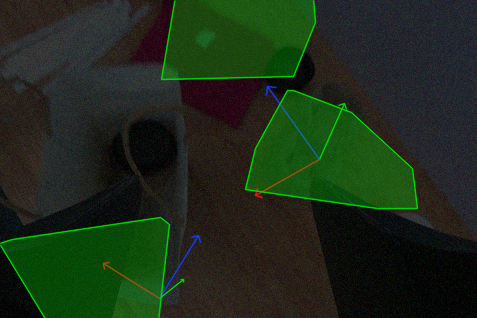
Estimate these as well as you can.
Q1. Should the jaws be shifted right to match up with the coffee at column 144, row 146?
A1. no

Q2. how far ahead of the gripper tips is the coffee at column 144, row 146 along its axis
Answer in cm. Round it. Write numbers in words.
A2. seventeen centimetres

